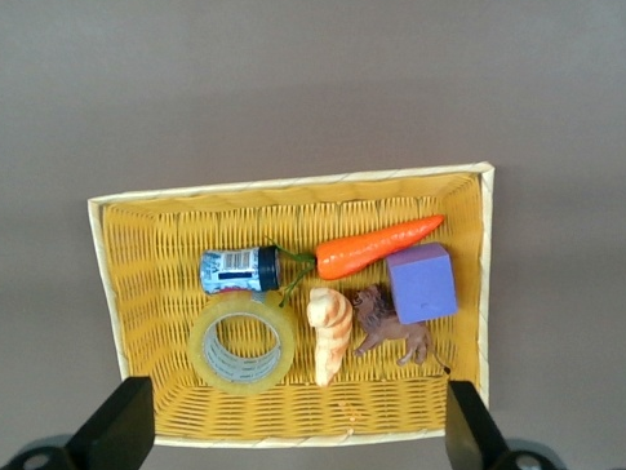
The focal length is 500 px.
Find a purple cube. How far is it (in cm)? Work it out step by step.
Position in the image: (418, 269)
Endpoints: (415, 247), (429, 318)
Span in the image = sqrt((429 - 415)^2 + (318 - 247)^2) = 72 px
Real span: about 7.3 cm
Distance = focal length * real span / span in the image = 500 * 7.3 / 72 = 50.7 cm
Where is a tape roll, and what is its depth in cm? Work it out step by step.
Position in the image: (235, 375)
Endpoints: (189, 343), (294, 343)
Span in the image = 294 - 189 = 105 px
Real span: about 11.1 cm
Distance = focal length * real span / span in the image = 500 * 11.1 / 105 = 52.9 cm
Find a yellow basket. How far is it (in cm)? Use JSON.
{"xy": [151, 234], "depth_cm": 54.1}
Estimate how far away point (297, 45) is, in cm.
50.2
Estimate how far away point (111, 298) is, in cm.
50.3
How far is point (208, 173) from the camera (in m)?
0.532
